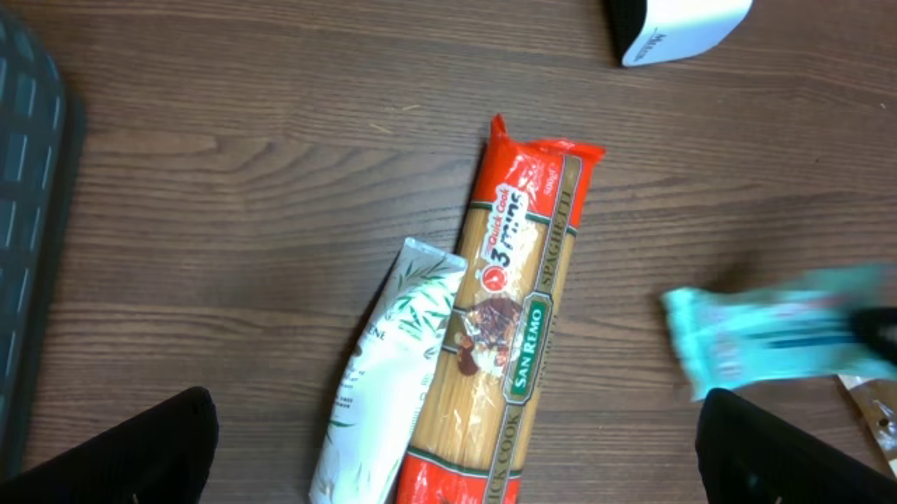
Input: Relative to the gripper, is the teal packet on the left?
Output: nope
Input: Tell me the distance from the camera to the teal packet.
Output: about 12.5 inches
